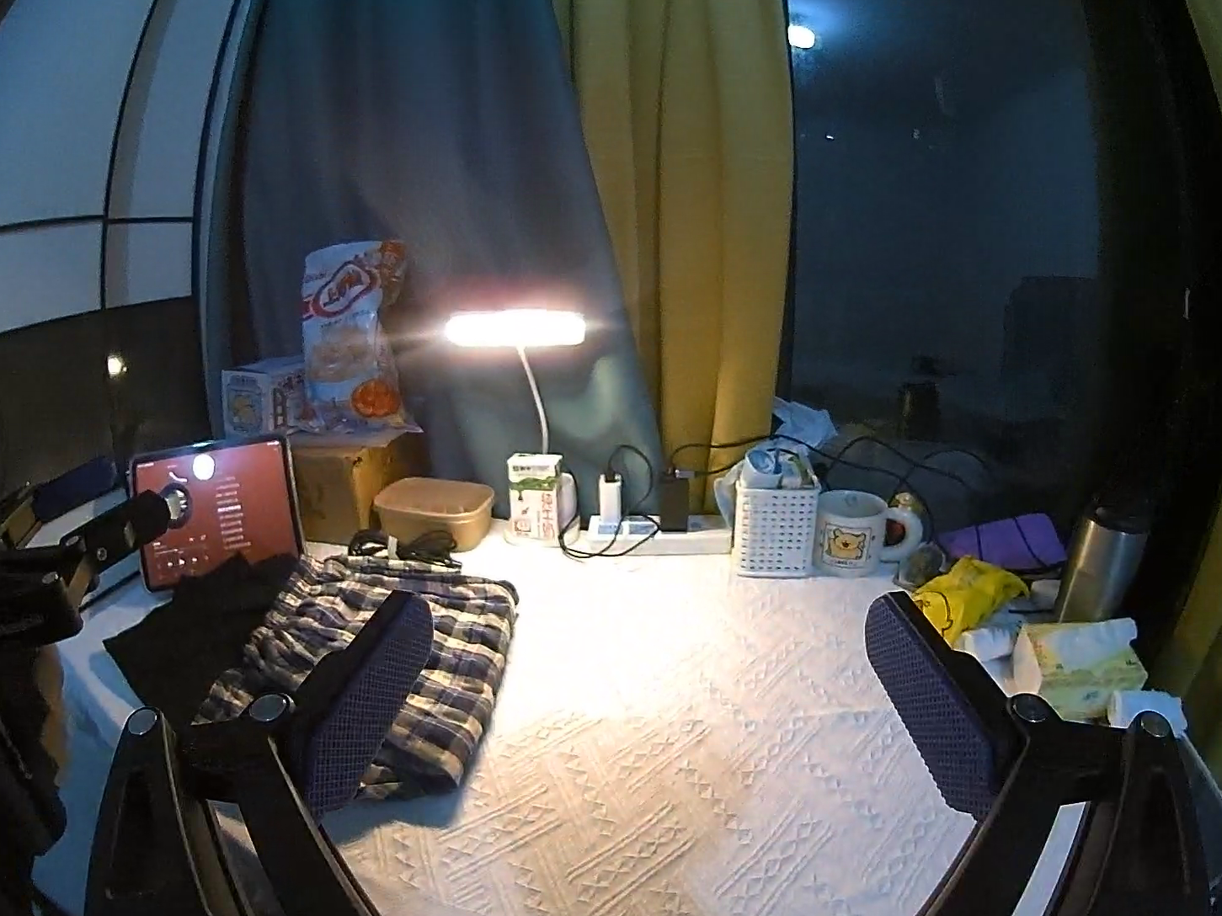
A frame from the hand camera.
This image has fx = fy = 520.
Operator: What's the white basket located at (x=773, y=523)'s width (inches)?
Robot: 3.8 in
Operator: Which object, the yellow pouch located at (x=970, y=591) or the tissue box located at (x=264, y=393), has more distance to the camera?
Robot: The tissue box
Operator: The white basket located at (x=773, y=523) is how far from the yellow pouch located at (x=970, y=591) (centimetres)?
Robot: 24.2 cm
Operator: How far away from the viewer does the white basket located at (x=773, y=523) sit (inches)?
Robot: 23.2 in
